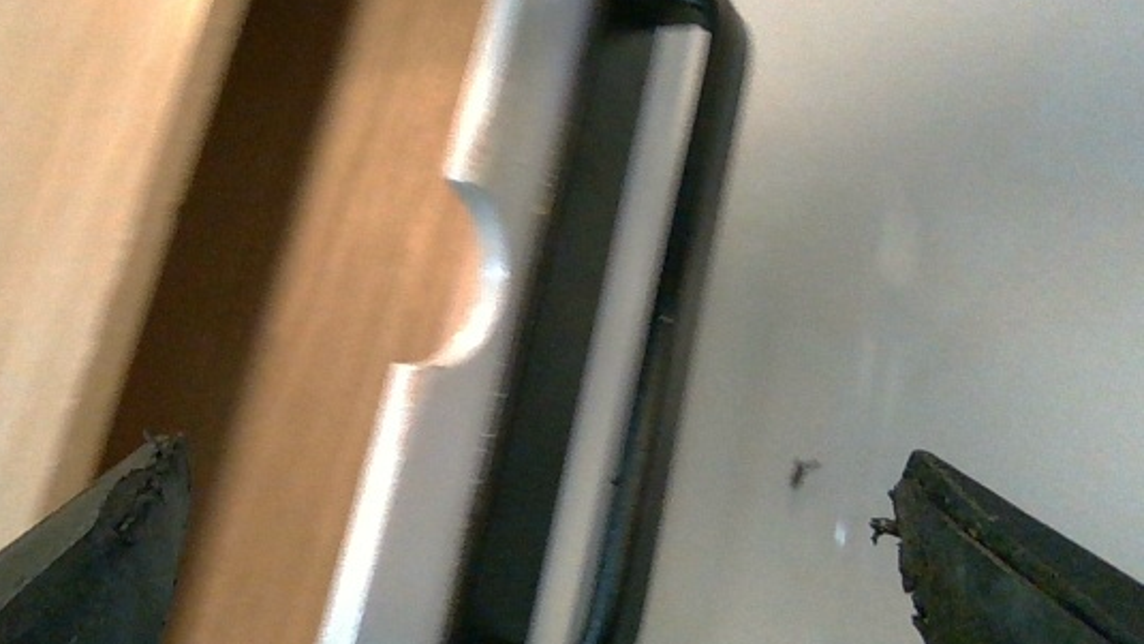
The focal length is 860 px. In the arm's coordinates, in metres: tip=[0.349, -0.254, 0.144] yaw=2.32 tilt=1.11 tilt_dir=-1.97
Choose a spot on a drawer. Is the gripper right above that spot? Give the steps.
Drawer: pixel (300, 123)
Going straight down, the gripper lands at: (632, 507)
Error right in the image: about -0.169 m
Error up in the image: about 0.181 m
Image right, in the arm's axes = (cos(yaw), sin(yaw)) = (cos(2.32), sin(2.32)) = (-0.681, 0.732)
Image up, in the arm's axes = (-sin(yaw), cos(yaw)) = (-0.732, -0.681)
Move = error right * image right + error up * image up = -0.169 * (-0.681, 0.732) + 0.181 * (-0.732, -0.681) = (-0.017, -0.247) m
Target = tip + move = (0.349, -0.254) + (-0.017, -0.247) = (0.332, -0.501) m
Distance to move = sqrt((-0.017)^2 + (-0.247)^2) = 0.248 m
Lined up (within 0.02 m)? 0.248 >= 0.02, so no
